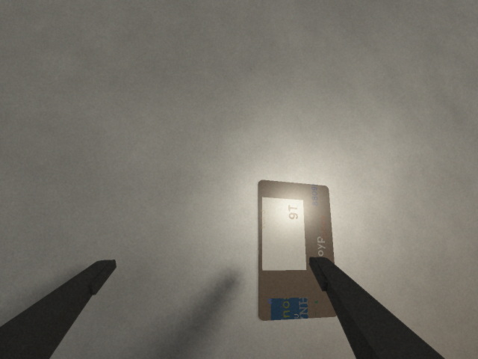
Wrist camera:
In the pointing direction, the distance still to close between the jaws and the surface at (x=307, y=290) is 1.3 inches.
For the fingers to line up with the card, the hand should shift 1.8 inches right.
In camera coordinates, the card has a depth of 6.5 inches.
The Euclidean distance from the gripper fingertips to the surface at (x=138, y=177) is 2.8 inches.
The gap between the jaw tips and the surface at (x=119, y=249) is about 2.3 inches.
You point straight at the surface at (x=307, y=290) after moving 2.2 inches right and 1.7 inches down.
